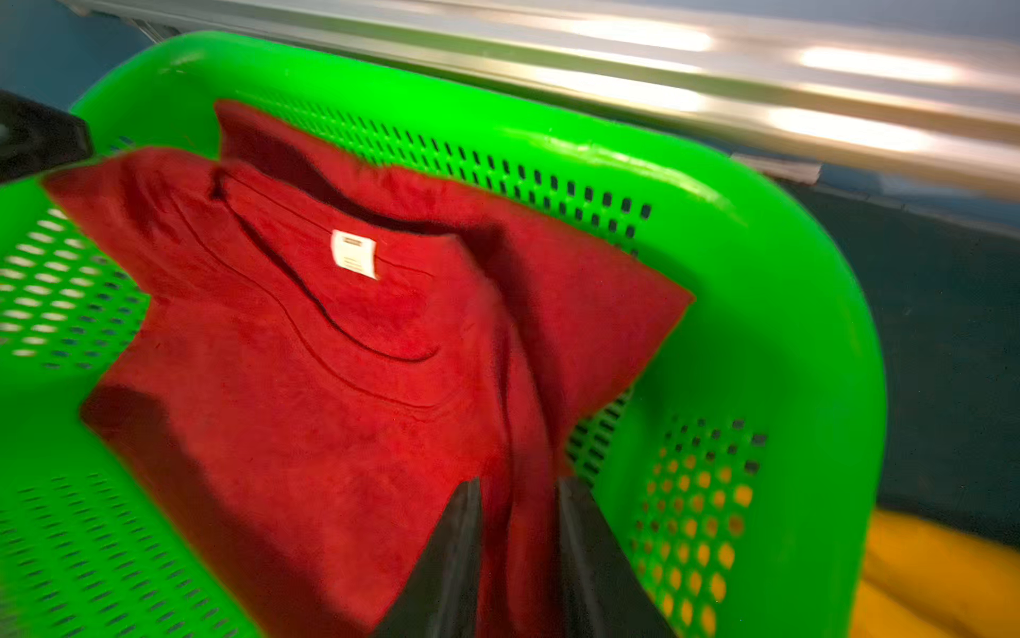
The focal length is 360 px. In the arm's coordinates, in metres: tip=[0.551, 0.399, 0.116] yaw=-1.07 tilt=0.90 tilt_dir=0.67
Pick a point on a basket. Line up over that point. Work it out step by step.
Basket: pixel (728, 461)
Going straight down, the gripper lands at: (540, 501)
Error right in the image: about 0.065 m
Error up in the image: about 0.012 m
Image right, in the arm's axes = (cos(yaw), sin(yaw)) = (cos(-1.07), sin(-1.07)) = (0.480, -0.877)
Image up, in the arm's axes = (-sin(yaw), cos(yaw)) = (0.877, 0.480)
Move = error right * image right + error up * image up = 0.065 * (0.480, -0.877) + 0.012 * (0.877, 0.480) = (0.042, -0.051) m
Target = tip + move = (0.551, 0.399) + (0.042, -0.051) = (0.593, 0.348) m
Length of the move = sqrt(0.042^2 + (-0.051)^2) = 0.066 m
Lined up before the move (within 0.02 m)? 0.066 >= 0.02, so no
